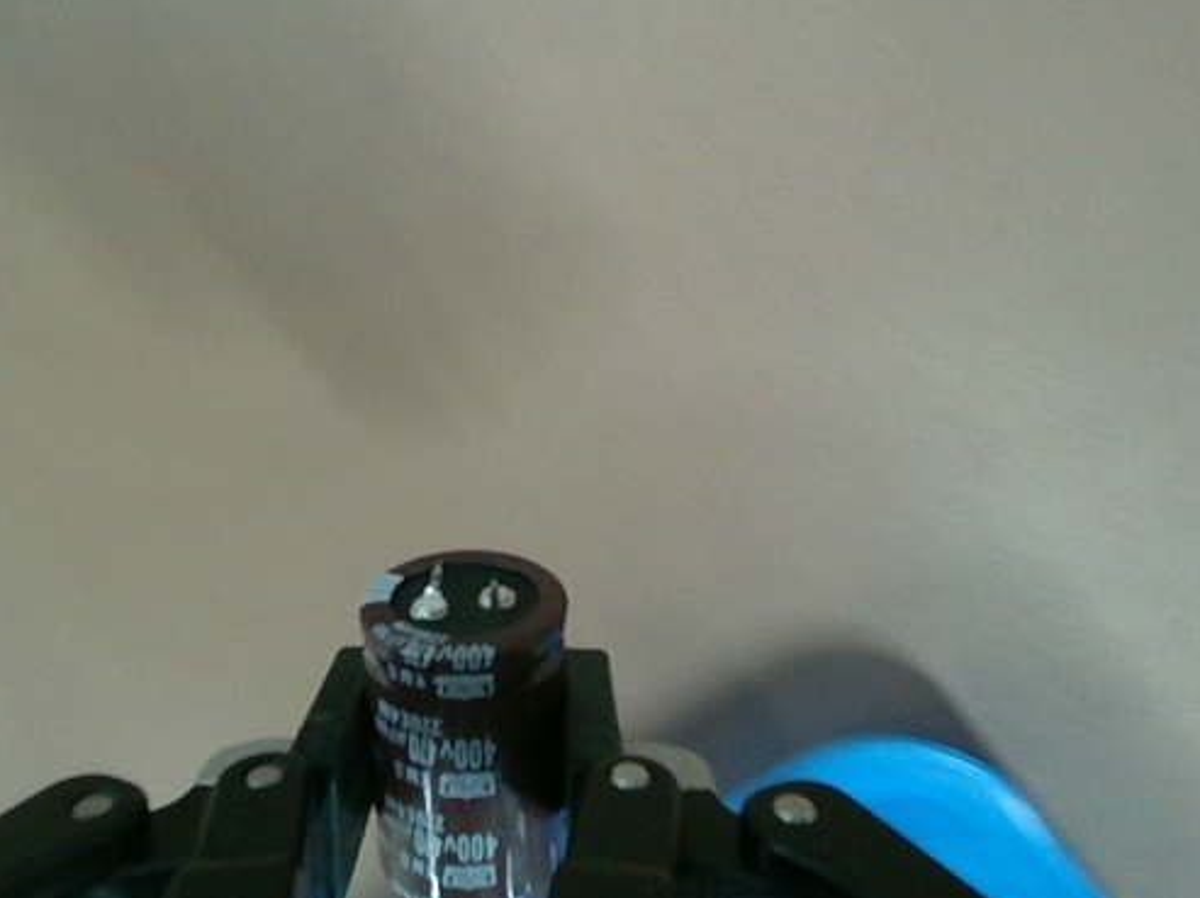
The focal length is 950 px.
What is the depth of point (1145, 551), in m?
0.243
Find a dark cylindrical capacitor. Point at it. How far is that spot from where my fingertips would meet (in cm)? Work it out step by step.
Where the fingertips would meet: at (469, 736), depth ≈ 16.4 cm
Dark cylindrical capacitor: at (461, 721), depth ≈ 12.4 cm
Ahead = object depth - fingertip depth = 12.4 - 16.4 = -4.0 cm
Right of the fingertips ≈ 0.1 cm
Down from the fingertips ≈ -1.7 cm
Straight-line distance = sqrt(ahead^2 + right^2 + down^2) = sqrt((-4.0)^2 + 0.1^2 + (-1.7)^2) = 4.3 cm
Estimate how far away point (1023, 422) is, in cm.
24.1
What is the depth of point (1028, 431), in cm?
24.1
